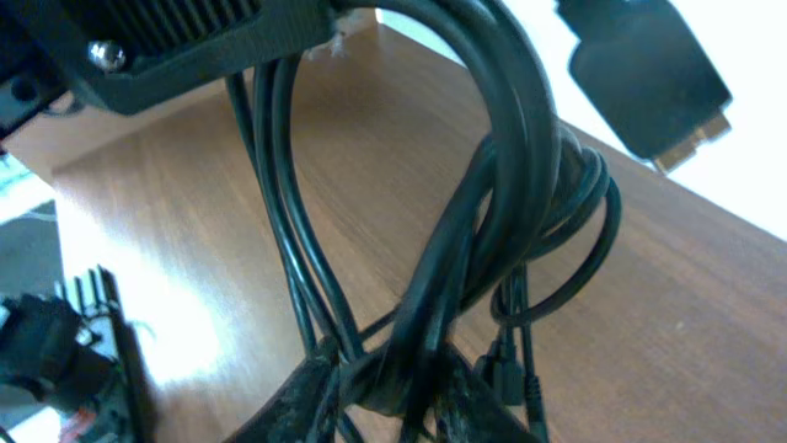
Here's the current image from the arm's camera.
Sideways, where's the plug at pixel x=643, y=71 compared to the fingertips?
Right by 4.0 centimetres.
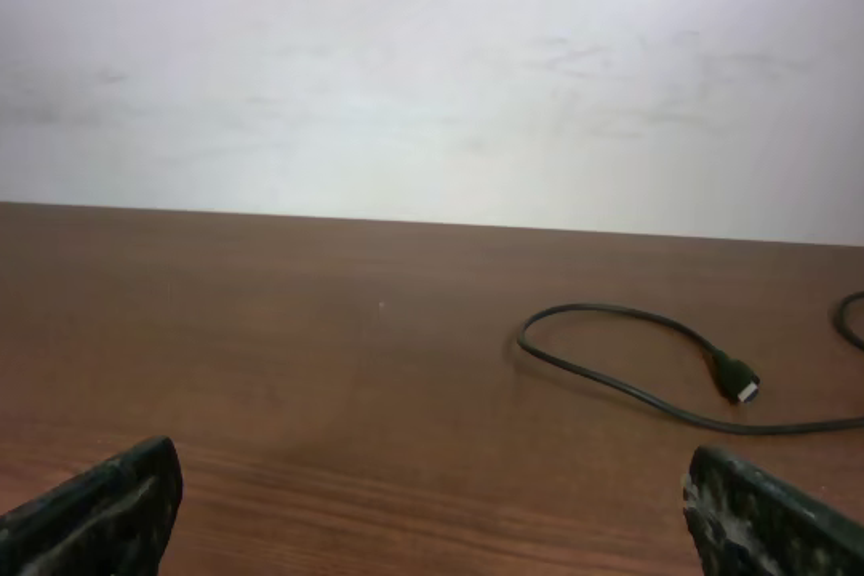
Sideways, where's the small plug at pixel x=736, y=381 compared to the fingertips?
Right by 20.5 centimetres.
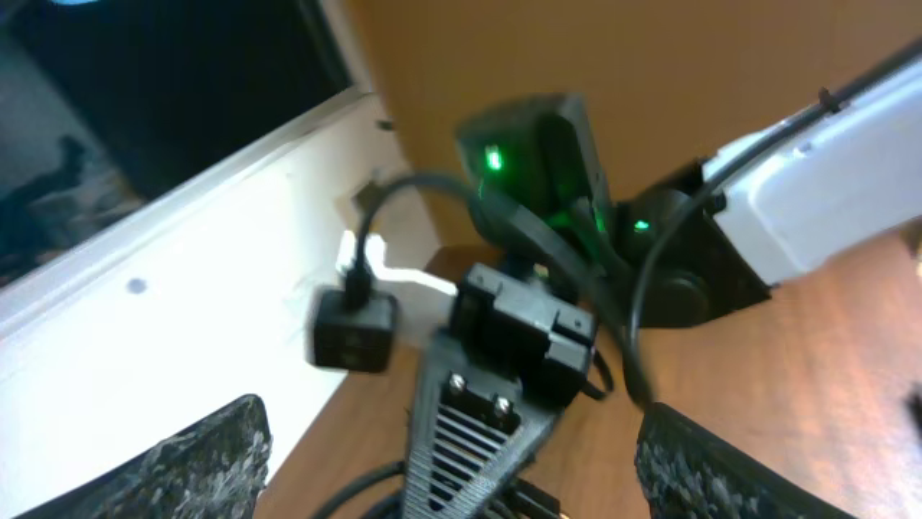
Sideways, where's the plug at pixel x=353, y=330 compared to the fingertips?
Left by 5.0 centimetres.
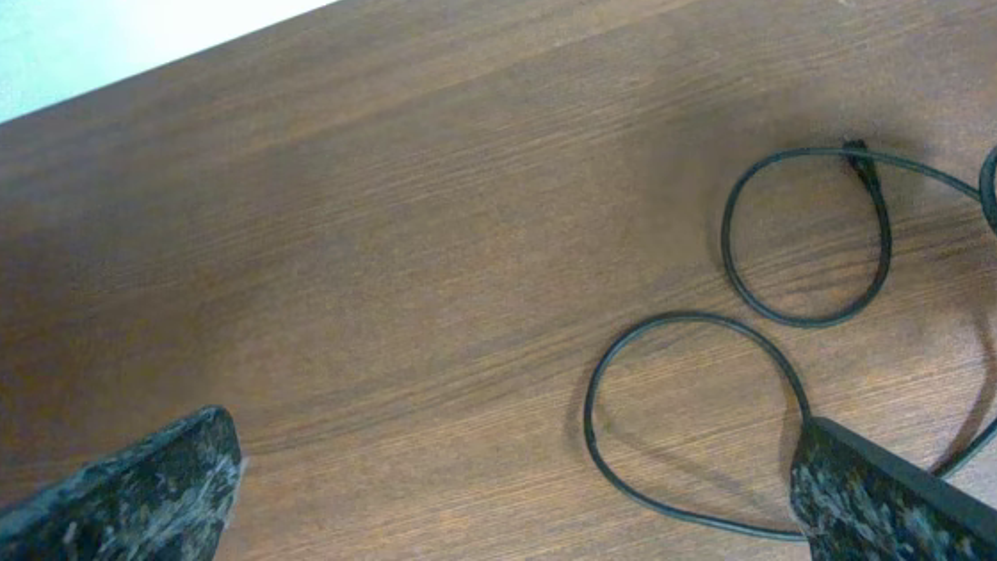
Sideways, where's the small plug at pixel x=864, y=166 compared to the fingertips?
Right by 24.7 centimetres.
